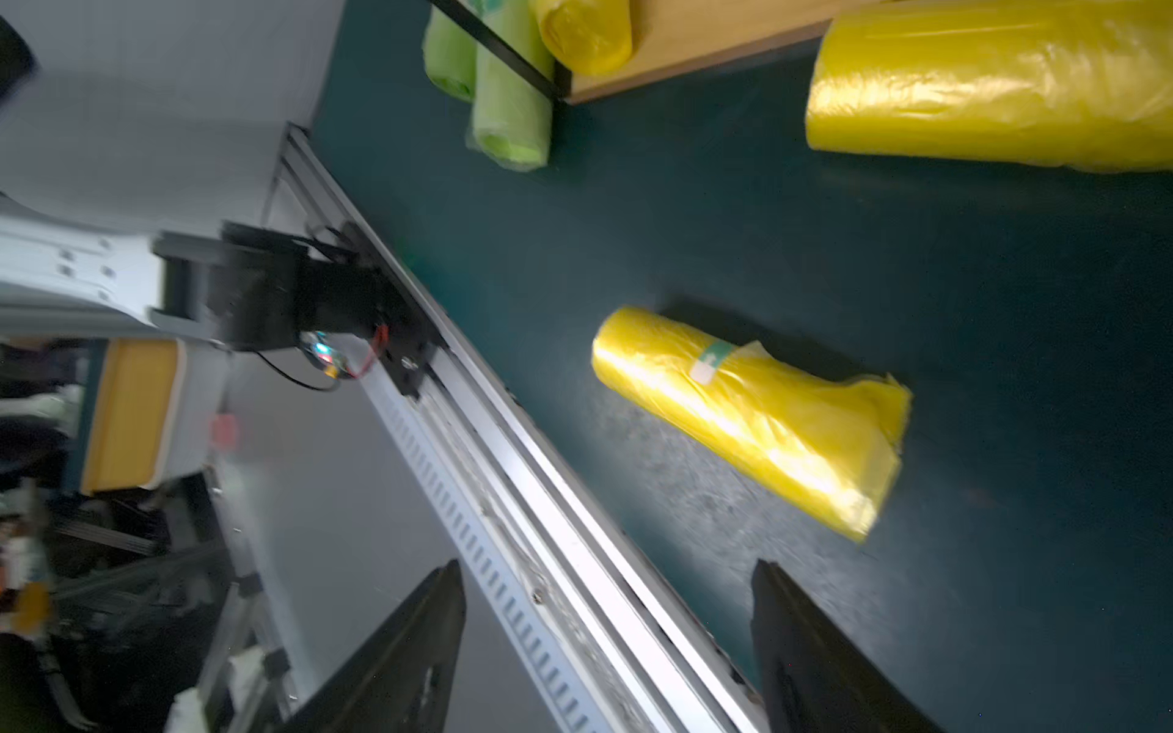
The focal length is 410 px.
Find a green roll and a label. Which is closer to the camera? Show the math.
Green roll: at (511, 108), depth ~ 27.6 cm
Label: at (706, 364), depth ~ 19.5 cm
Compare the depths: 19.5 < 27.6
Answer: label
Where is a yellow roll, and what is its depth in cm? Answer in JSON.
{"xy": [808, 433], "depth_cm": 16.6}
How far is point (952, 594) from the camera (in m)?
0.18
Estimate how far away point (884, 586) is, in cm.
19.1
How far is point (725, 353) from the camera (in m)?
0.20
